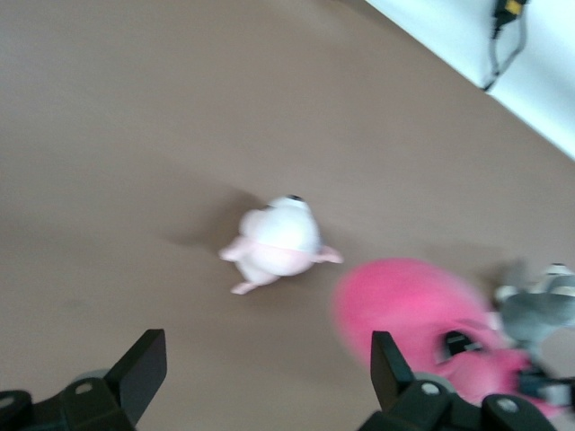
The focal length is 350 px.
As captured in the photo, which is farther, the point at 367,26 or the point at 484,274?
the point at 484,274

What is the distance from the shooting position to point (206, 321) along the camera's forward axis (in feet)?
1.94

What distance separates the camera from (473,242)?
0.76m

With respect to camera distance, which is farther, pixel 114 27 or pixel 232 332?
pixel 232 332

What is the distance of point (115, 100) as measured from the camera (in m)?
0.52

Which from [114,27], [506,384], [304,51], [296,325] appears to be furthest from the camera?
[296,325]

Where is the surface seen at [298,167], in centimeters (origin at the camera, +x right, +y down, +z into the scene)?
(1.5, -9.2, 61.6)

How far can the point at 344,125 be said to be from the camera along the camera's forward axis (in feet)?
2.08

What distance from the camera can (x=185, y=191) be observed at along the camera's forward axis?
560 millimetres

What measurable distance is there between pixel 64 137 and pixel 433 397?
0.57 metres

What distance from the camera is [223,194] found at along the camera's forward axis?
1.901ft

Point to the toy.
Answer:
(409,306)

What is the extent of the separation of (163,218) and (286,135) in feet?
0.81

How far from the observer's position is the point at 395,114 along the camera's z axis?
2.185ft

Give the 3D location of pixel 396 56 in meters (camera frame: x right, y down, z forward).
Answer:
(0.201, -0.309, 0.654)

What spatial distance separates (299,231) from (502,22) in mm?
605

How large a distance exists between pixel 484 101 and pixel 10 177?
86.2 cm

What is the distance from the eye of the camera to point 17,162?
0.49 meters
